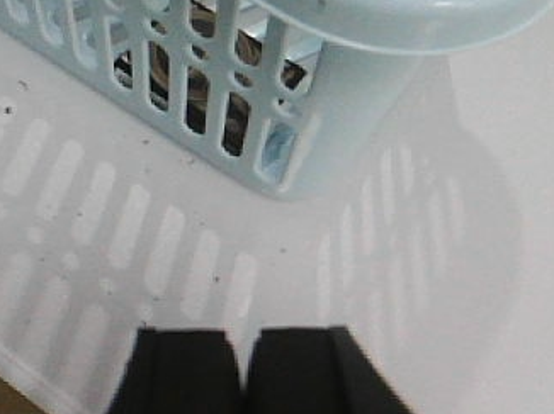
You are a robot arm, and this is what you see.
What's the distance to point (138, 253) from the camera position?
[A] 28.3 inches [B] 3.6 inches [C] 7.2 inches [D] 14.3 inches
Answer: [D]
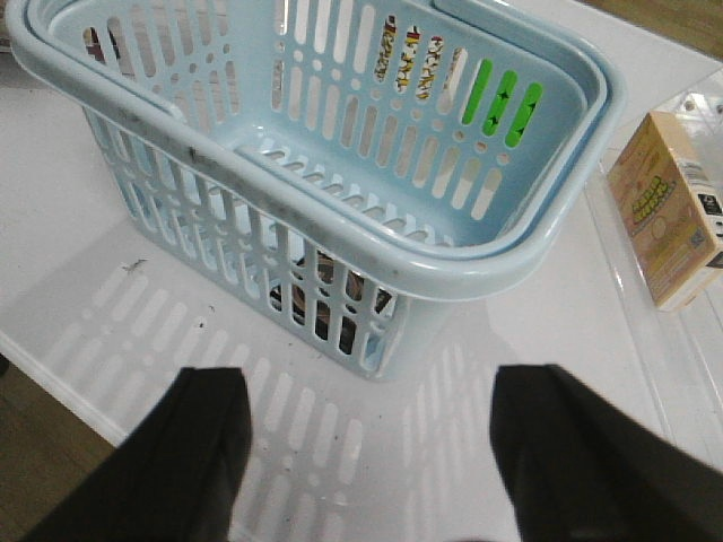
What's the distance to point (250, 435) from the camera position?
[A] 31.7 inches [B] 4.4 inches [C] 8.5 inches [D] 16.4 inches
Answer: [B]
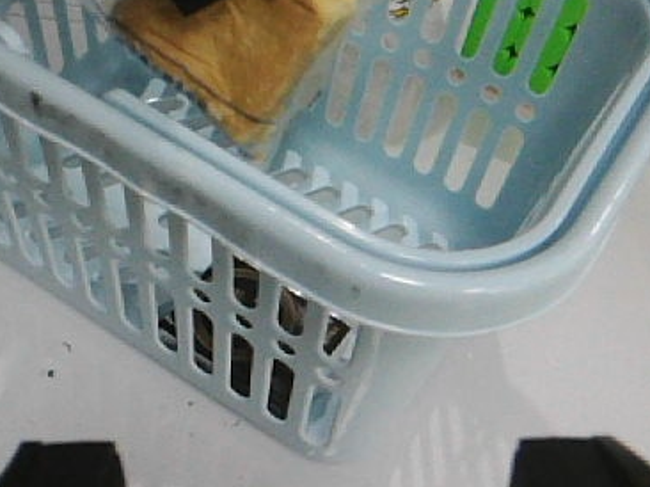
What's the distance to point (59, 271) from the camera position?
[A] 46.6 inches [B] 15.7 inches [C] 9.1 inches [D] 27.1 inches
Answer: [B]
